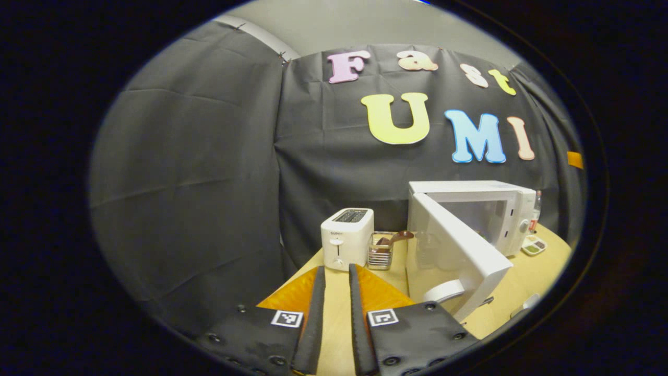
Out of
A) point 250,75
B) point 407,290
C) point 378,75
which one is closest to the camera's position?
point 407,290

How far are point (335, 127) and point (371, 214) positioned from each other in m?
0.535

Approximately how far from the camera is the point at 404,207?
74.6 centimetres

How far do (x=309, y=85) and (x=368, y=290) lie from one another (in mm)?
1154

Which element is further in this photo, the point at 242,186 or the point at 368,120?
the point at 368,120

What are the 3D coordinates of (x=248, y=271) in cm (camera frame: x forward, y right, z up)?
(61.7, -40.1, -42.8)

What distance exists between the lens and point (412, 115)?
697mm

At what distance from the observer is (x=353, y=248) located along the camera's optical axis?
444mm

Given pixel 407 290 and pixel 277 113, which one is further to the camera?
pixel 277 113

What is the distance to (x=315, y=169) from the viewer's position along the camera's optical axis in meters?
0.836

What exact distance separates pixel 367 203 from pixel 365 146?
0.314 metres

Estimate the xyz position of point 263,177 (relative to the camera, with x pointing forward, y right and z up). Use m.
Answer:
(0.775, -0.353, 0.077)

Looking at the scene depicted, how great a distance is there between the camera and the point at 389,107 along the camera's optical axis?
0.728m

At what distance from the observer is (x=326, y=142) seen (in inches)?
32.06

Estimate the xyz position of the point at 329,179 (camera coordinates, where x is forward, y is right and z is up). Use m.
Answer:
(0.825, -0.026, 0.062)

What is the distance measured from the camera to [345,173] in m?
0.803

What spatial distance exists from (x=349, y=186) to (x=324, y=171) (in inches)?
6.12

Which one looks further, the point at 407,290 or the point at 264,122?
the point at 264,122

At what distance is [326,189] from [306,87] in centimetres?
75.5

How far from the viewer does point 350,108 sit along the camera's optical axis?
788 mm

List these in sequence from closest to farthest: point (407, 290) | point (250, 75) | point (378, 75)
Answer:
1. point (407, 290)
2. point (250, 75)
3. point (378, 75)

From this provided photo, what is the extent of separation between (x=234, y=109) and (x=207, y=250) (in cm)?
71.8

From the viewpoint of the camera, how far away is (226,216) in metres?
0.577
